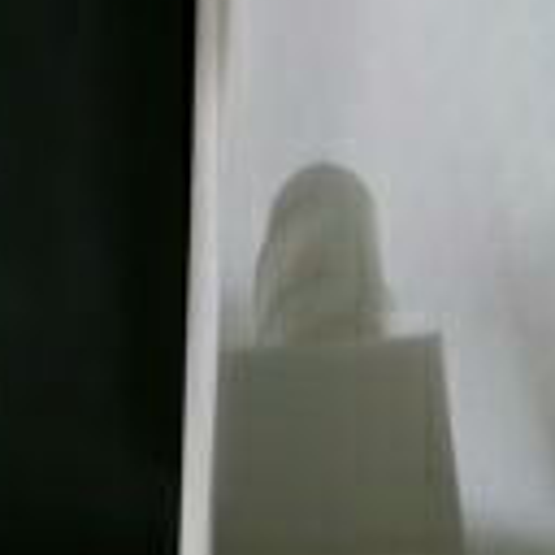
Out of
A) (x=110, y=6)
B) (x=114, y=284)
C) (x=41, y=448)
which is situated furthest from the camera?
(x=41, y=448)

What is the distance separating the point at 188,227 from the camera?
0.186 m

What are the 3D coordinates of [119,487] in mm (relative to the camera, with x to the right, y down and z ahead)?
(-50, 38, 216)

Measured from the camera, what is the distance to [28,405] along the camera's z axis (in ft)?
0.682

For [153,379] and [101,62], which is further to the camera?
[153,379]

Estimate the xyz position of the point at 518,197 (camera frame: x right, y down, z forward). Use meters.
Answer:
(0.063, -0.012, 0.178)

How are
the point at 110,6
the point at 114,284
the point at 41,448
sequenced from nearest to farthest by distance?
the point at 110,6 < the point at 114,284 < the point at 41,448

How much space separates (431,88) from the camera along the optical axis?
0.556 feet

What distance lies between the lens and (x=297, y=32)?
0.546ft

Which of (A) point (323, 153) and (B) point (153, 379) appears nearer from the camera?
(A) point (323, 153)

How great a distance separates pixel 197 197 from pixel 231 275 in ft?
0.088

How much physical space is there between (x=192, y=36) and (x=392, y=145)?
0.171 ft

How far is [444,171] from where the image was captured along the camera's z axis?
0.176 meters

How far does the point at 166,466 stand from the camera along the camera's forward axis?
213 millimetres

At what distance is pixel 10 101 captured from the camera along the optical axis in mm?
177

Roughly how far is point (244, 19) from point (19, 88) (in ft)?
0.191

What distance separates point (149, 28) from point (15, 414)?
3.35 inches

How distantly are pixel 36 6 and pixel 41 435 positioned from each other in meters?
0.078

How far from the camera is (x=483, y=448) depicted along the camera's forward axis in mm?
205

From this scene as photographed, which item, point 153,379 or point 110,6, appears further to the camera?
point 153,379

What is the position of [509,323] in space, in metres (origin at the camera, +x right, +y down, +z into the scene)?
(0.065, 0.007, 0.190)

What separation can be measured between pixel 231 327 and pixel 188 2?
0.053 m

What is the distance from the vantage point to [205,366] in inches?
7.37
